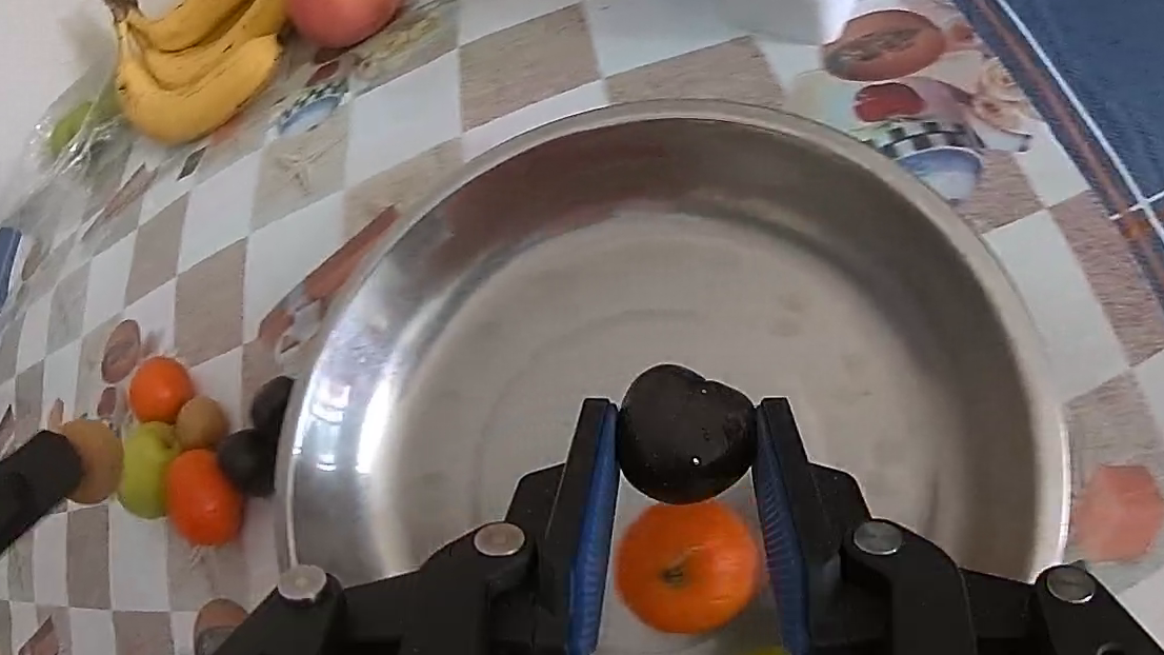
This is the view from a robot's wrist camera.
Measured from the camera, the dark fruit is 11cm away.
